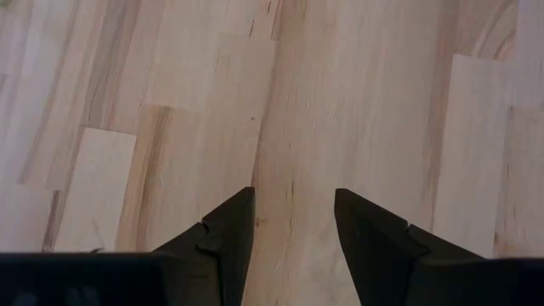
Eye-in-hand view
- Say the depth of the spot at pixel (288, 143).
(A) 20.8cm
(B) 41.1cm
- A
- please estimate depth for the spot at pixel (59, 238)
(A) 20.0cm
(B) 11.3cm
- A
- Tell me the distance between the camera and the spot at pixel (417, 67).
(A) 10.0cm
(B) 14.6cm
(C) 6.9cm
(D) 21.3cm
- D
- The spot at pixel (148, 21) — depth?
(A) 11.3cm
(B) 21.5cm
- B
- Where along the depth axis is the spot at pixel (206, 78), counting from the camera?
(A) 21.1cm
(B) 40.1cm
(C) 11.2cm
(D) 76.0cm
- A
- Under 40cm from the camera, the spot at pixel (256, 197)?
(A) Yes
(B) No
- A
